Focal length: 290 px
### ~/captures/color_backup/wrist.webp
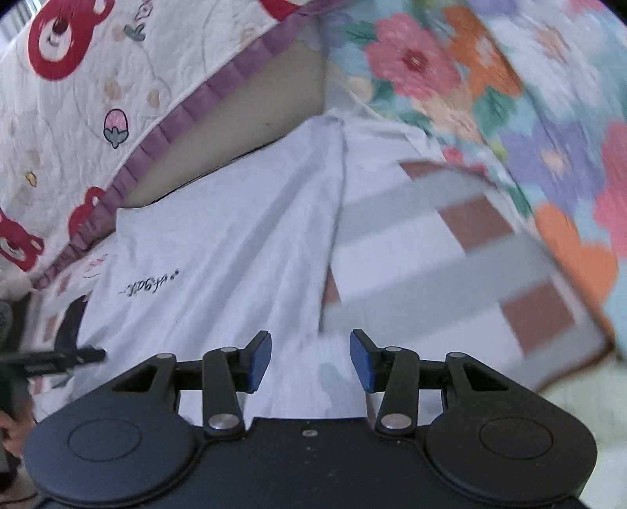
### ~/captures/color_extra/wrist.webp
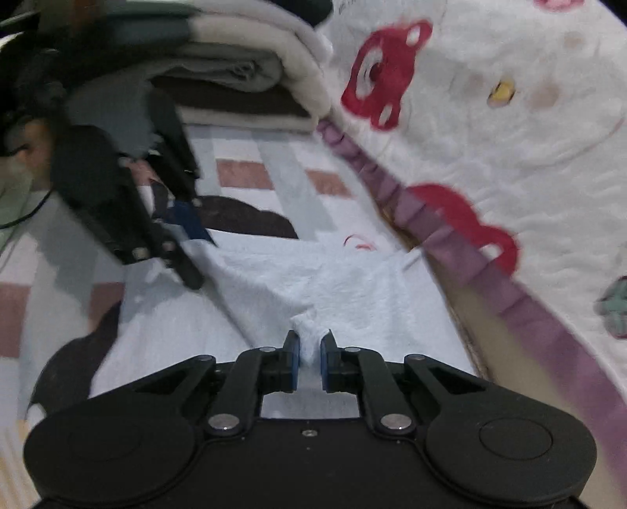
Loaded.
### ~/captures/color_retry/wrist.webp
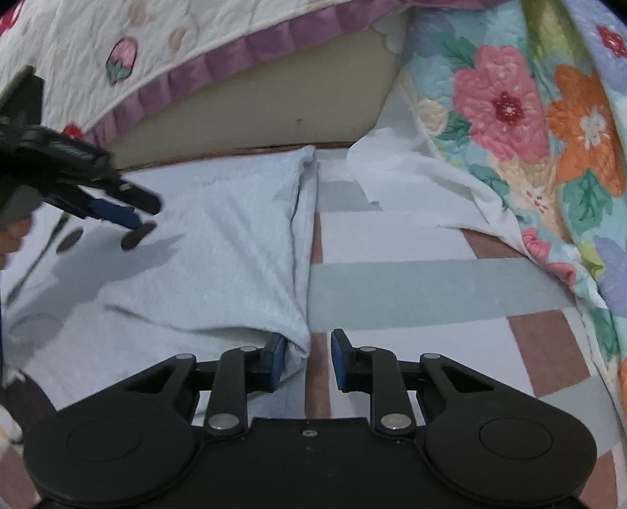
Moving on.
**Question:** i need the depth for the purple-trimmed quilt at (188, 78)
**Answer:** 31.8 cm.

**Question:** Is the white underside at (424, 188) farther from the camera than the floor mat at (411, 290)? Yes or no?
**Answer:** Yes.

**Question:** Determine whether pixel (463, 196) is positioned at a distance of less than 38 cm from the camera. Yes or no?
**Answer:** Yes.

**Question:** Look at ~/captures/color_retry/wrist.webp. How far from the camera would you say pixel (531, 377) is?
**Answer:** 14.8 cm.

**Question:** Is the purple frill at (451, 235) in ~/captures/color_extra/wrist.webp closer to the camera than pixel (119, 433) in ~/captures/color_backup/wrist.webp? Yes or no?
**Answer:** No.

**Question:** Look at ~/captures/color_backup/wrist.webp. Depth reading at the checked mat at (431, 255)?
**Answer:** 32.8 cm.

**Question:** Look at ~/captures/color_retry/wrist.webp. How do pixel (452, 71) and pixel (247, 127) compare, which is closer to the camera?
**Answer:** Pixel (452, 71).

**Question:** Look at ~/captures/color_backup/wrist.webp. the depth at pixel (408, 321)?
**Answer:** 29.8 cm.

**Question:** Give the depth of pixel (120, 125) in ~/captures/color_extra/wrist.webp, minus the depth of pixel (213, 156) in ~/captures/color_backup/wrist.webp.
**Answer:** -38.3 cm.

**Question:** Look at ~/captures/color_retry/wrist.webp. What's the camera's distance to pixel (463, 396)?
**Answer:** 6.1 cm.

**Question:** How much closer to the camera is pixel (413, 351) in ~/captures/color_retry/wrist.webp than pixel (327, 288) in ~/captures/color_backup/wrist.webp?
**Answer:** 17.8 cm.

